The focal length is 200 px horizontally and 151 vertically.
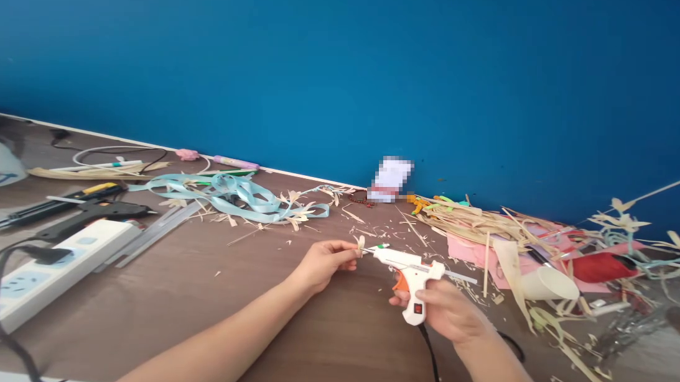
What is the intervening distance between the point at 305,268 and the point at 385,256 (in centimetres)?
11.7

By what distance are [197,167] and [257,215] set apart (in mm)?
250

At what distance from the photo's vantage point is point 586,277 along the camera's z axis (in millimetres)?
397

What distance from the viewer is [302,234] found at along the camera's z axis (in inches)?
15.91

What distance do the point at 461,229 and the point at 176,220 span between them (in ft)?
1.959

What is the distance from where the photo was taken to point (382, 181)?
0.511 m

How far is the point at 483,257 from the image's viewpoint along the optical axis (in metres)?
0.411

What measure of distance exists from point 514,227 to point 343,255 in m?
0.481

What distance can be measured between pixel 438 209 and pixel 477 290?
0.241 meters

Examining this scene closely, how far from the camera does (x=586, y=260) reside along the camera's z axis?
15.48 inches

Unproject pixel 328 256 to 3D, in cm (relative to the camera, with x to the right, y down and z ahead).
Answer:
(-1.6, 12.6, 28.5)

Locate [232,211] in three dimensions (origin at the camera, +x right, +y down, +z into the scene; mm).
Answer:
(-212, 55, 423)

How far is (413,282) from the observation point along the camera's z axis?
0.875 feet

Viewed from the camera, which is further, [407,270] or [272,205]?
[272,205]

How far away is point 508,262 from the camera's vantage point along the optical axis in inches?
15.37

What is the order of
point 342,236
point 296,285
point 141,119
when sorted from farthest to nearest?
point 141,119
point 342,236
point 296,285

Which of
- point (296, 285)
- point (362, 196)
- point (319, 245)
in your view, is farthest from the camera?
point (362, 196)

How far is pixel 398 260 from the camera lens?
284 mm

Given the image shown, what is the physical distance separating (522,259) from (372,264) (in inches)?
14.21

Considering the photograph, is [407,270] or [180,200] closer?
[407,270]

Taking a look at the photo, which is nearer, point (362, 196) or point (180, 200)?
point (180, 200)

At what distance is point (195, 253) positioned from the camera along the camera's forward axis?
0.349 m

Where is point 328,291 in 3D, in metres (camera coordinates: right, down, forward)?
(-0.019, 0.229, 0.336)
